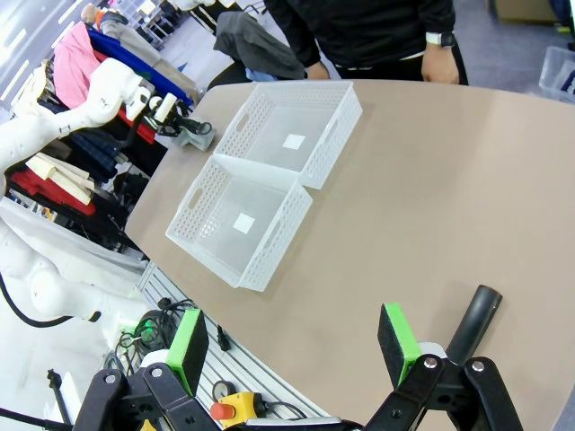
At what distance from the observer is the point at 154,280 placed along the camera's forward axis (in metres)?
1.033

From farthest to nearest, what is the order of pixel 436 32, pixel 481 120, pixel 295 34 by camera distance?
1. pixel 295 34
2. pixel 436 32
3. pixel 481 120

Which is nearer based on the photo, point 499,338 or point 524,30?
point 499,338

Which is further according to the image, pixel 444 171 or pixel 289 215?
pixel 289 215

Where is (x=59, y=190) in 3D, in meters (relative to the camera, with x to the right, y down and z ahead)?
(-1.470, -0.200, 1.740)

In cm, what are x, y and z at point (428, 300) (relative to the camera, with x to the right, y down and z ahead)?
(18.9, 10.6, 40.6)

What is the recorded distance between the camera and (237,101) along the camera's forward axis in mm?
934

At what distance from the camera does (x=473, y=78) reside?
1518mm

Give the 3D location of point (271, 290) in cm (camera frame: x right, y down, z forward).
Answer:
(-2.9, 12.0, 56.3)

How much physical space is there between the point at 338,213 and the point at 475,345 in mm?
312

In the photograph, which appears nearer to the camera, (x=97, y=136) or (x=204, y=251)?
(x=204, y=251)

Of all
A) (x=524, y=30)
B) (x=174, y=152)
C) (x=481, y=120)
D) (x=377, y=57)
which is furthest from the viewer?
(x=524, y=30)

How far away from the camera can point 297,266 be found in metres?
0.554

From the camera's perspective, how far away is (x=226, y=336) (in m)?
0.745

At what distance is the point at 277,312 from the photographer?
1.767 feet

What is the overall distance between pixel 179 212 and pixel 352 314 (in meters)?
0.450

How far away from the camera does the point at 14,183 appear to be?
149.4 cm

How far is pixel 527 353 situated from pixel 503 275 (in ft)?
0.358

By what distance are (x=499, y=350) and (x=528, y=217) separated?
0.601 ft

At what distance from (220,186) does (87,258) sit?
1.602m

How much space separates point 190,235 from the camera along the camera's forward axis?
734 mm

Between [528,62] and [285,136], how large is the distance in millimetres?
1645

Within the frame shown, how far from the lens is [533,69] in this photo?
1289mm
